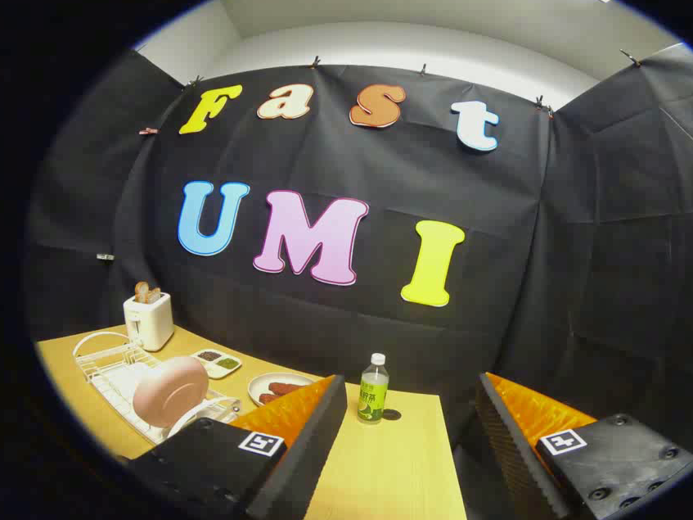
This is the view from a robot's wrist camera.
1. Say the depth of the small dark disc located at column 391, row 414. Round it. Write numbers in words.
Fifty-four centimetres
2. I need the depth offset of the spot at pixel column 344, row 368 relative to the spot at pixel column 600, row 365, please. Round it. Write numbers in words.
Forty-five centimetres
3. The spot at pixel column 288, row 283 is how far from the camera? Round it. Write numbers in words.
Eighty-nine centimetres
